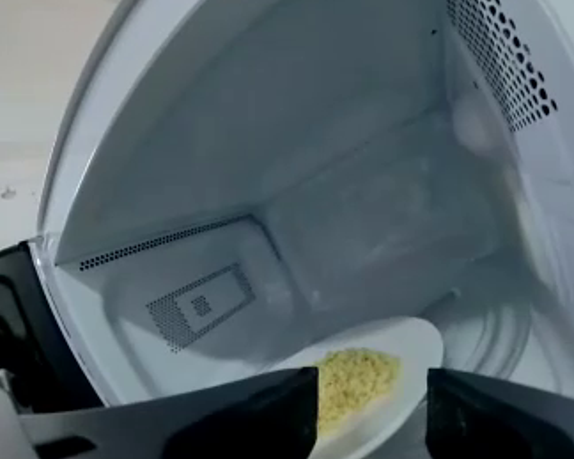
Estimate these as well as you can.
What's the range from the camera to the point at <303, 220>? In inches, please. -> 15 inches
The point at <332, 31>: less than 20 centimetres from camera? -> Yes
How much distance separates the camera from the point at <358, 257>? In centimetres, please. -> 35 centimetres
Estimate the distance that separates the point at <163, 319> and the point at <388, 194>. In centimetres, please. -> 28 centimetres
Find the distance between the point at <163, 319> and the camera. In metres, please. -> 0.27 metres
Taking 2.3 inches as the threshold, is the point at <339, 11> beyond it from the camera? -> Yes
